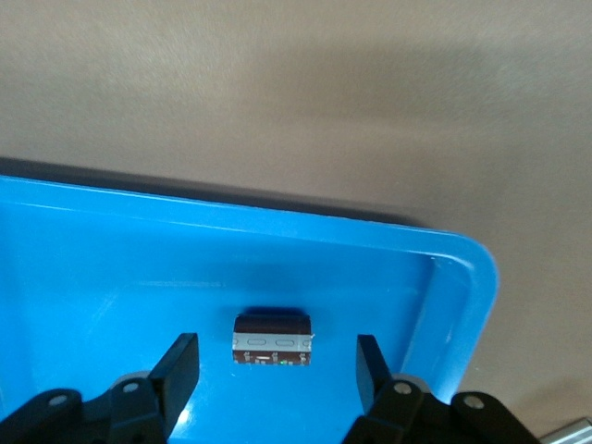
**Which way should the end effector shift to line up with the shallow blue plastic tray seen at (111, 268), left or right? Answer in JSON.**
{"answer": "left"}

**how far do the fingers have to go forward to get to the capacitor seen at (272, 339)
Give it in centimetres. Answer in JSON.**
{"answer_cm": 3.7}

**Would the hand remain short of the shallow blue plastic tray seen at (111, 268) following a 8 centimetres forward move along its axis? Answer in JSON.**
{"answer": false}

